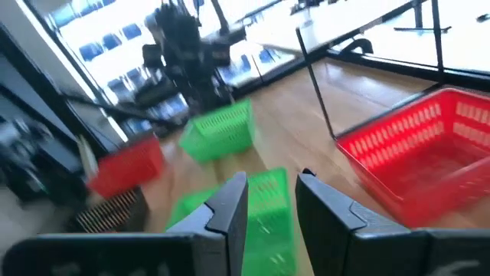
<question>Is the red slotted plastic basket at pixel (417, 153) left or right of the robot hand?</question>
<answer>Compared with the jaws, the red slotted plastic basket at pixel (417, 153) is off to the right.</answer>
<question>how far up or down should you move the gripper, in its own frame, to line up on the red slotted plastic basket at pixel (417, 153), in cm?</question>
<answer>The TCP, moving up or down in the gripper's own frame to center on the red slotted plastic basket at pixel (417, 153), needs to go 7 centimetres down.</answer>
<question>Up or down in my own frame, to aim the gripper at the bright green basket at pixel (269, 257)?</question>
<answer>In the gripper's own frame, the vertical direction toward the bright green basket at pixel (269, 257) is down.</answer>
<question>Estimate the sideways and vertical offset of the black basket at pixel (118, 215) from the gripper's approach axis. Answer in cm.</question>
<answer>Aligning the claw with the black basket at pixel (118, 215) in the tool frame takes 25 centimetres to the left and 23 centimetres down.</answer>
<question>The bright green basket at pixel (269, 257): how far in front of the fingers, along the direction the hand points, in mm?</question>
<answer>In the gripper's forward direction, the gap from the tips to the bright green basket at pixel (269, 257) measures 78 millimetres.</answer>
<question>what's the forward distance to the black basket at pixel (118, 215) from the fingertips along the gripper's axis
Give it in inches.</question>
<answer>The along-axis distance from the fingertips to the black basket at pixel (118, 215) works out to 11 inches.</answer>
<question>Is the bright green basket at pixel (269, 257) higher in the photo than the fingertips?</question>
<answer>No.</answer>
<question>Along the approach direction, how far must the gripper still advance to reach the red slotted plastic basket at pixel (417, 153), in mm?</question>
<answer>The fingertips would draw level with the red slotted plastic basket at pixel (417, 153) after a forward move of 180 millimetres.</answer>
